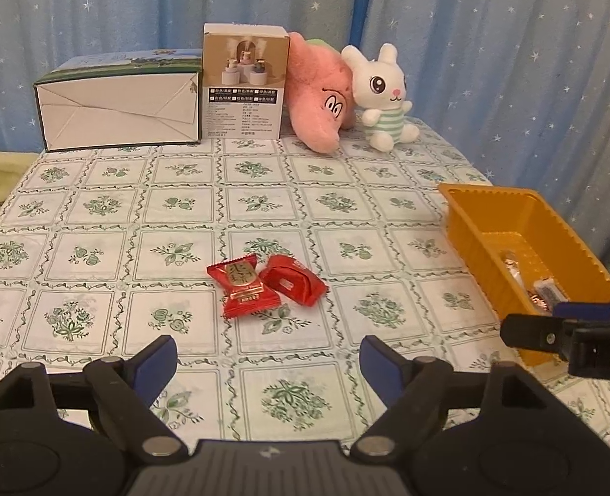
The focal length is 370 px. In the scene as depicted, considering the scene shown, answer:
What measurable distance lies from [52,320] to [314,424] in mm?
252

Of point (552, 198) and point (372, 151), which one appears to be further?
point (552, 198)

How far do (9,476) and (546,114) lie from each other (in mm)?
1120

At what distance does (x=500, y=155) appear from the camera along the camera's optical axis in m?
0.90

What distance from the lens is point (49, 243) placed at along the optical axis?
343mm

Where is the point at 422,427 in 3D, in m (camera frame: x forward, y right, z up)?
(0.068, 0.025, -0.037)

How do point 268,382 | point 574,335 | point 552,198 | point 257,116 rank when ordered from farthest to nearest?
point 552,198 > point 257,116 > point 268,382 > point 574,335

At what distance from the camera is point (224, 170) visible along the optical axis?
0.50m

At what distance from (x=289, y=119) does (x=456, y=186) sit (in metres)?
0.32

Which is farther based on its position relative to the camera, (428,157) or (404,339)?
(428,157)

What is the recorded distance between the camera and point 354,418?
10.55 inches

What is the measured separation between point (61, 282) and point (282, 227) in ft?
0.84

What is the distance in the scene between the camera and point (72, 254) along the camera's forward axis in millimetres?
340

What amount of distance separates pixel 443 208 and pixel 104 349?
47.0 centimetres

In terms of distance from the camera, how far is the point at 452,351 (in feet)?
1.08

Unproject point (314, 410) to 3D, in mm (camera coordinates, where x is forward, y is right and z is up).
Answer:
(269, 9, -127)

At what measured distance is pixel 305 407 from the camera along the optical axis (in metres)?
0.27

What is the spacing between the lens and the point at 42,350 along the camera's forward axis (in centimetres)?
25.1

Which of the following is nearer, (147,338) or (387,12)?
(147,338)

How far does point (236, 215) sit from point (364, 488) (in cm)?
39.6

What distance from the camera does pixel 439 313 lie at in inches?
14.37

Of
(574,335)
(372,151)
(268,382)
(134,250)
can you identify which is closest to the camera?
(574,335)

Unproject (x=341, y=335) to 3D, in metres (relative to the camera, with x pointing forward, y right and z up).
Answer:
(0.327, 0.034, -0.080)
